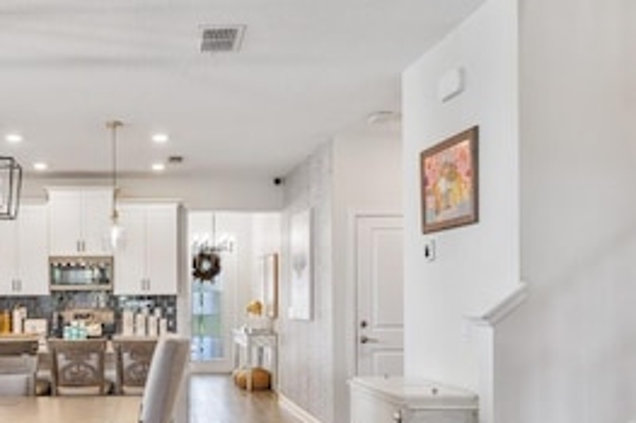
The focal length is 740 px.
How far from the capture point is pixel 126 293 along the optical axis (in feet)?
26.3

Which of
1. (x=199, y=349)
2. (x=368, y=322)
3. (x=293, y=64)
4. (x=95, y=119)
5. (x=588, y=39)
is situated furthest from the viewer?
(x=199, y=349)

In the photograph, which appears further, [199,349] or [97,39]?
[199,349]

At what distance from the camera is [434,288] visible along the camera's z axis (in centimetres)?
456

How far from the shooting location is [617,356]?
371 centimetres

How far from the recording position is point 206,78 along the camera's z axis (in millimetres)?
4961

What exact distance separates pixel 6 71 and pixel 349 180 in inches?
133

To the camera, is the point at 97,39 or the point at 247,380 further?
the point at 247,380

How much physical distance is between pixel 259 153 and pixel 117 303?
2.47 meters

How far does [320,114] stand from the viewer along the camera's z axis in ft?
20.1

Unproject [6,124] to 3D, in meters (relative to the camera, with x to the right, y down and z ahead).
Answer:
(-2.56, -0.73, 5.79)

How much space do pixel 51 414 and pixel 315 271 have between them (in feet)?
14.7

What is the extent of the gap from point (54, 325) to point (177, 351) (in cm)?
524

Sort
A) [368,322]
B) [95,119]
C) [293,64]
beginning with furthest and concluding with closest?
[368,322] > [95,119] > [293,64]

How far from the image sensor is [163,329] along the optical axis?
8.08 metres

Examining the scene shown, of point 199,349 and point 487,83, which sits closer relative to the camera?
point 487,83

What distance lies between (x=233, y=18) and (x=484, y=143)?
1416 millimetres

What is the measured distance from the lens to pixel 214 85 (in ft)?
16.8

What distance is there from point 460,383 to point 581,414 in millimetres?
647

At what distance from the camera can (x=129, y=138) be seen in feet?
21.4

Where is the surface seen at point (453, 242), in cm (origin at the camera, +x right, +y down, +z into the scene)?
(70, 19, 435)

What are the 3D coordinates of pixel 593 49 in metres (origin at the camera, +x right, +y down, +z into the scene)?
(1.19, -0.71, 3.83)

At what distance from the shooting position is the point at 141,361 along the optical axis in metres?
5.24
